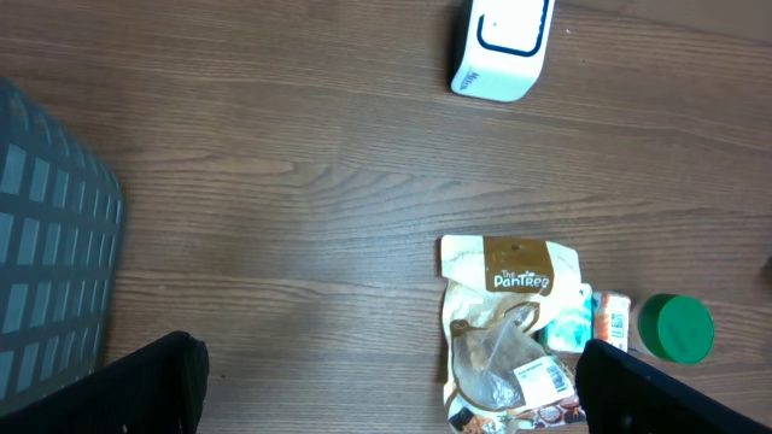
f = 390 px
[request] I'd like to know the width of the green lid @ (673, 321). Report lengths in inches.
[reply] Best guess: 2.8 in.
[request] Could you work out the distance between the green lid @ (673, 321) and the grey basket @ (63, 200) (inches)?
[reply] Estimated: 20.4 in.
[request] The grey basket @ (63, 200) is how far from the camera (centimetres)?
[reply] The grey basket @ (63, 200) sits about 25.4 cm away.
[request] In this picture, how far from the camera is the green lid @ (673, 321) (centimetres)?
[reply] 37.8 cm or so.
